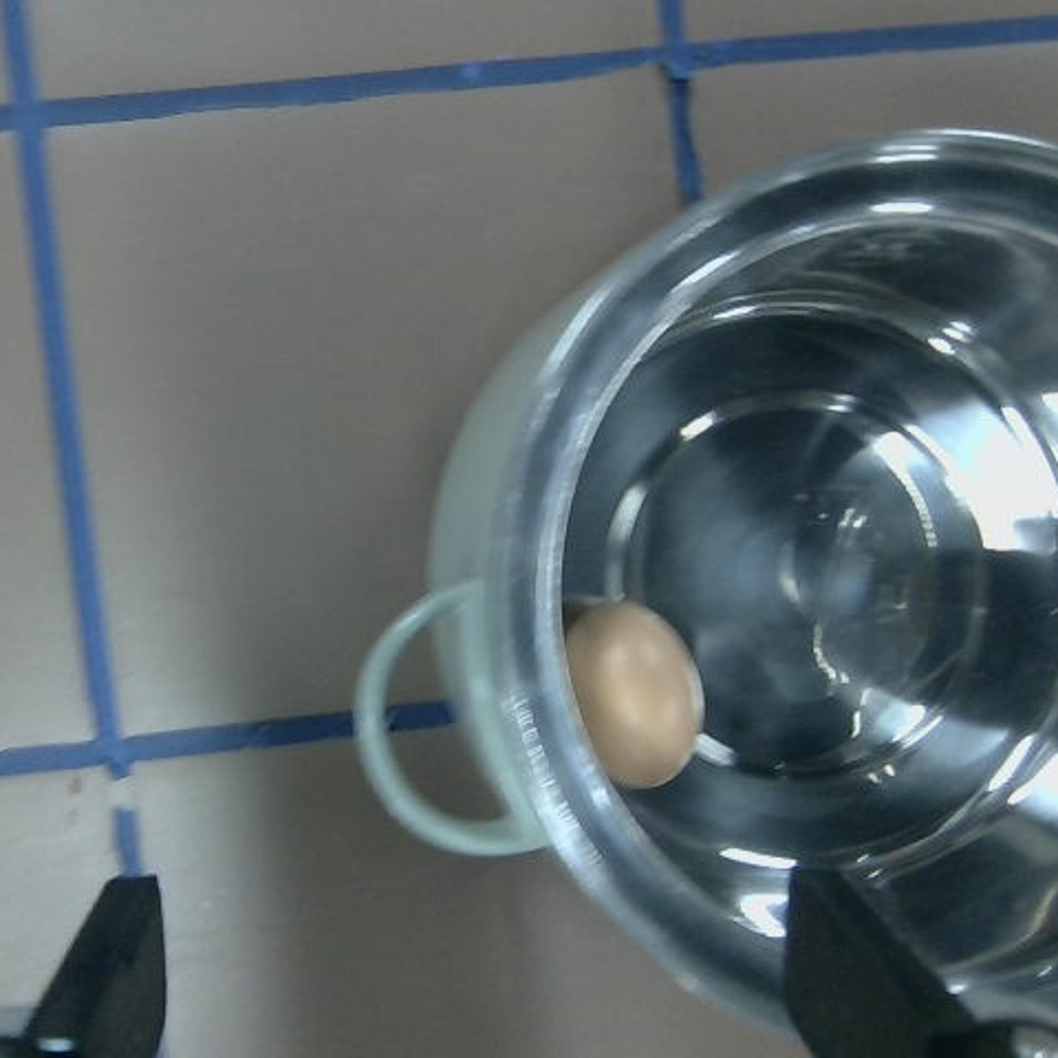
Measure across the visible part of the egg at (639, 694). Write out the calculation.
True size ≈ 5.7 cm
Endpoints: (609, 603), (668, 779)
Size in pixels = √((668 − 609)² + (779 − 603)²) = 186 px
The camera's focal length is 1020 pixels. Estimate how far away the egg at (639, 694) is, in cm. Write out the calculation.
Depth = focal length × true size ÷ size in pixels = 1020 × 5.7 ÷ 186 = 31.3 cm
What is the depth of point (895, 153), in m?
0.26
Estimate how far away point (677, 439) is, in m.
0.35
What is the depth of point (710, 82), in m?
0.39
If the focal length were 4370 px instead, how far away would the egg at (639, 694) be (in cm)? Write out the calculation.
Depth = focal length × true size ÷ size in pixels = 4370 × 5.7 ÷ 186 = 133.9 cm
